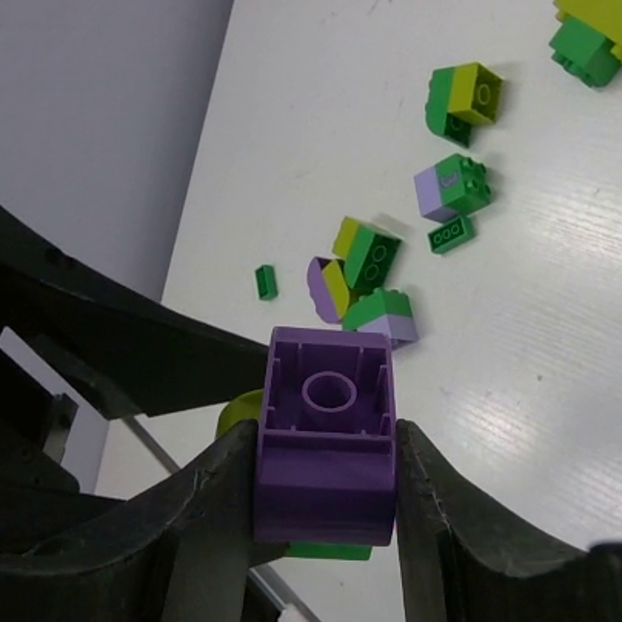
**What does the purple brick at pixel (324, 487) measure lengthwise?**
5.3 cm

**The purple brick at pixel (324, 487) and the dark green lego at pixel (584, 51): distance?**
33.0 cm

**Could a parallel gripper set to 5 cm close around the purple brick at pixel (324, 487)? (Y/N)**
Y

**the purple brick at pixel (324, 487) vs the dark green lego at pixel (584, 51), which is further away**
the dark green lego

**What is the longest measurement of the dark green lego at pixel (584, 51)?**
4.3 cm

